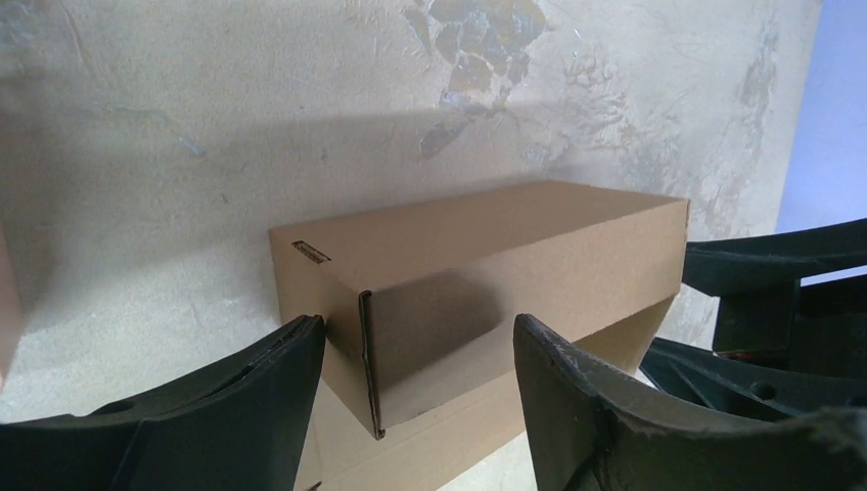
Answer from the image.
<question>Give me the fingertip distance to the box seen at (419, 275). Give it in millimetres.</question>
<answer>Approx. 25 millimetres.</answer>
